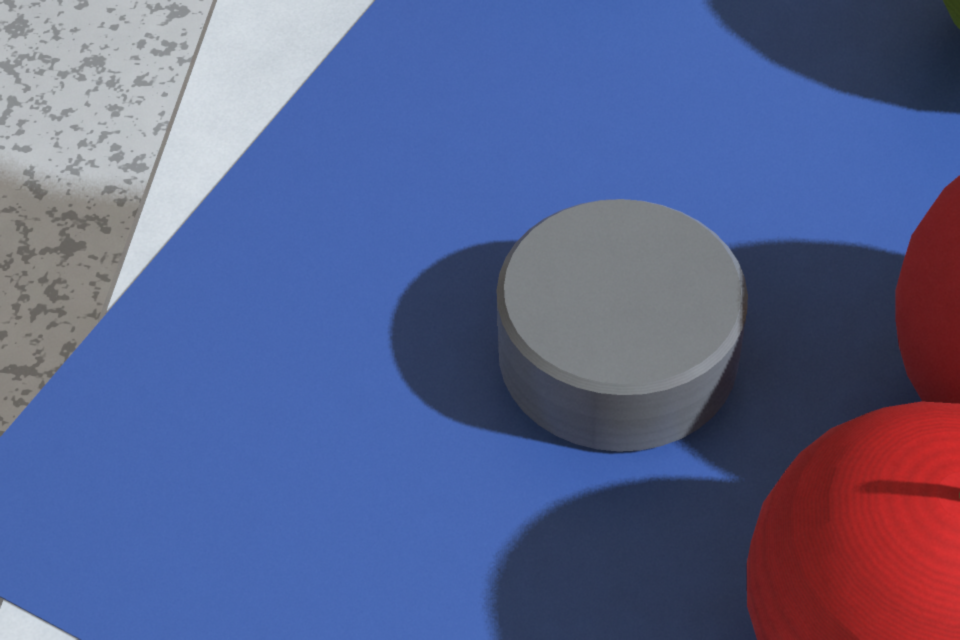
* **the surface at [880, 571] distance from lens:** 255 mm
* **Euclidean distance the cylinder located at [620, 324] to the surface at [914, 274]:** 56 mm
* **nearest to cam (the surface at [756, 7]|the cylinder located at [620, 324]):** The cylinder located at [620, 324]
